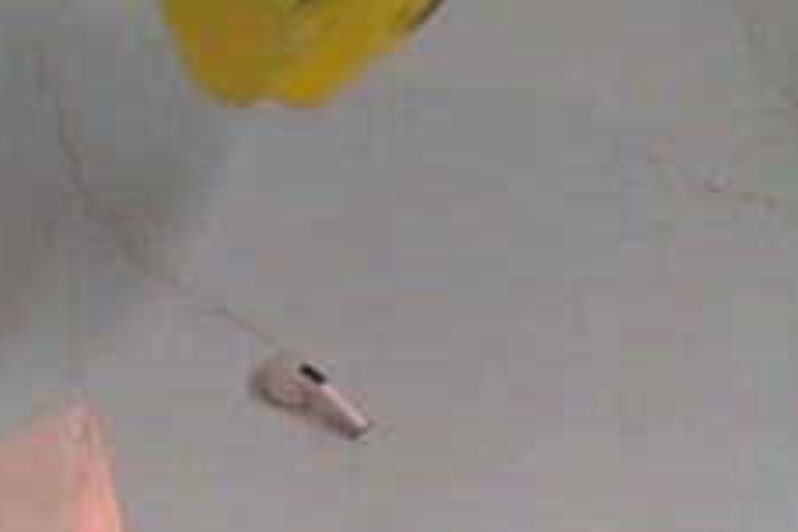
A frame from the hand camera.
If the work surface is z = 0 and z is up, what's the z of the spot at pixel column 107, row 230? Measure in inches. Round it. ~0 inches
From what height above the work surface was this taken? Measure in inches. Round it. ~10 inches
